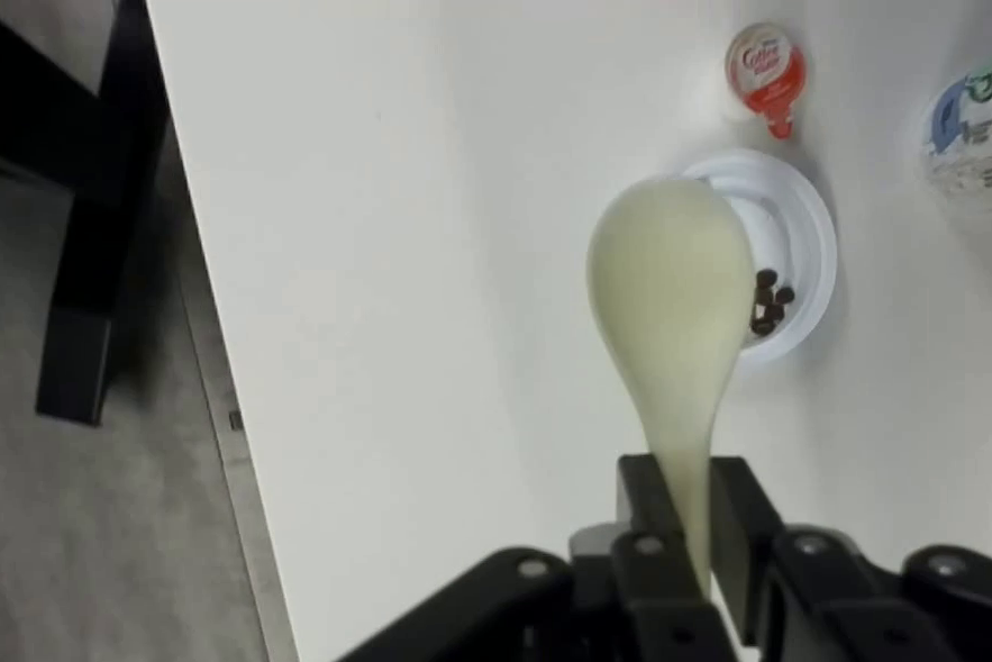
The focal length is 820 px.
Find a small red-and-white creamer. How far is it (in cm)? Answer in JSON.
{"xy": [763, 65], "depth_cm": 33.6}
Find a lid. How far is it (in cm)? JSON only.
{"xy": [820, 265], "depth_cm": 37.6}
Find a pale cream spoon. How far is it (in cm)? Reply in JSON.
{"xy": [670, 257], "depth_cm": 17.3}
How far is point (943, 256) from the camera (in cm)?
38.7
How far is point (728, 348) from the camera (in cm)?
17.1
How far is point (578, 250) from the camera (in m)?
0.361
